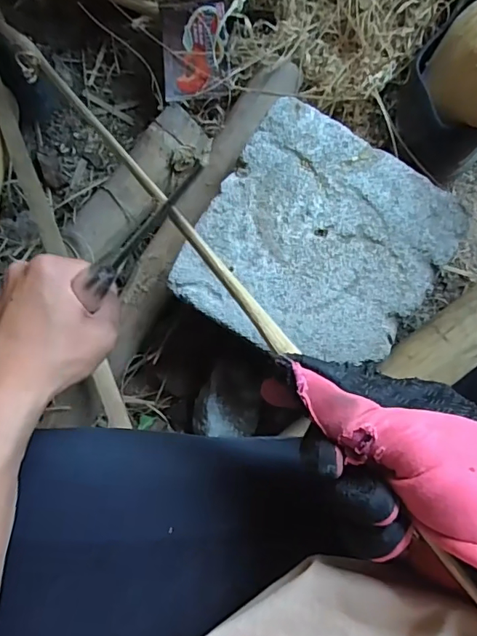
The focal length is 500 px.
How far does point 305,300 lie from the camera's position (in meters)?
0.409

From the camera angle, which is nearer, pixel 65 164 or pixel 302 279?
pixel 302 279

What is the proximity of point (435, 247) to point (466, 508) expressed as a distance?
0.867 feet

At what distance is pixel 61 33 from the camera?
21.47 inches

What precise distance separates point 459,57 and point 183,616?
0.446 m

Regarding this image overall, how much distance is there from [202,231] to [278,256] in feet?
0.217

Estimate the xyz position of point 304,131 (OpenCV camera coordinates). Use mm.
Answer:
(54, -153, 415)

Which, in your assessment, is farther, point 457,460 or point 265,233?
point 265,233

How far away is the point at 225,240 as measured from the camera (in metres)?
0.412

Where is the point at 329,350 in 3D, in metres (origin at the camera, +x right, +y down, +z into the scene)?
(0.075, 0.027, 0.407)

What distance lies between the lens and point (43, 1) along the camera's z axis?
540 mm

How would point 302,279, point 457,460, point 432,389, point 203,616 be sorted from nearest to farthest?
1. point 457,460
2. point 432,389
3. point 203,616
4. point 302,279

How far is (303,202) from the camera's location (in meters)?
0.414

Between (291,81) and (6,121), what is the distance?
26.4 centimetres

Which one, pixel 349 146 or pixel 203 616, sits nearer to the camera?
pixel 203 616

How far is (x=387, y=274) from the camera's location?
409mm

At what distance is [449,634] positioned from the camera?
8.30 inches

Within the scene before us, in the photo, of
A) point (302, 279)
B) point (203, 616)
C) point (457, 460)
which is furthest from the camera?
point (302, 279)

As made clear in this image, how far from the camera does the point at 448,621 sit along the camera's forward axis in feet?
0.700

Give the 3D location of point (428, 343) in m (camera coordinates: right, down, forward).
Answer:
(0.168, 0.023, 0.437)

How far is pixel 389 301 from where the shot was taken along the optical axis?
40.8cm

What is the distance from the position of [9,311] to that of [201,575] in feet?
0.666

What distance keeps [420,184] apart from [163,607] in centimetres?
36.1
